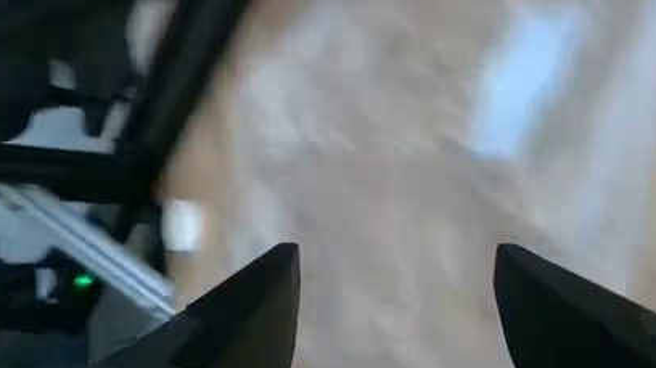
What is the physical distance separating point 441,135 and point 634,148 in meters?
0.07

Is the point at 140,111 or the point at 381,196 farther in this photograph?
the point at 140,111

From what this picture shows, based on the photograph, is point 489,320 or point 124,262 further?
point 124,262

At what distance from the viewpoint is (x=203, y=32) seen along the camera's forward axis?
33.2 cm

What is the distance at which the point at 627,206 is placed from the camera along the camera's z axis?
5.07 inches

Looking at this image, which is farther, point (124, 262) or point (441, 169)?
point (124, 262)

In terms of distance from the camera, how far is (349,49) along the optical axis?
0.23 meters

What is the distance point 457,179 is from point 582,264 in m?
0.05

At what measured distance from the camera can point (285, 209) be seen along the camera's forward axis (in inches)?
10.44

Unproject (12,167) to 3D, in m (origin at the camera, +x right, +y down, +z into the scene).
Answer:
(-0.217, -0.011, 0.367)

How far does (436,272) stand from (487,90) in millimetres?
64

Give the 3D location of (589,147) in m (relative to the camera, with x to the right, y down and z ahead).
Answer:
(0.071, -0.010, 0.138)

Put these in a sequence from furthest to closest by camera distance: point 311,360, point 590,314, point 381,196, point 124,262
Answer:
point 124,262 > point 311,360 > point 381,196 > point 590,314

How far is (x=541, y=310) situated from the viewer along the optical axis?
84mm

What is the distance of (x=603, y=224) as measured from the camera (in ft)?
0.44

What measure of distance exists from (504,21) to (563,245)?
0.239ft

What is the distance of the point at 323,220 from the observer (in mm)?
237

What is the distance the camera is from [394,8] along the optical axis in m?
0.21

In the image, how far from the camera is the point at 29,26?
0.930ft

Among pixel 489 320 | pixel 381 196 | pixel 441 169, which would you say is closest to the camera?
pixel 489 320

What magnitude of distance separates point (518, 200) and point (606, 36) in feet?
0.17

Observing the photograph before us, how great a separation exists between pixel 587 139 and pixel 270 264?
9.6 centimetres

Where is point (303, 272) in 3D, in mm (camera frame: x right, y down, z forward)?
(-11, 42, 249)
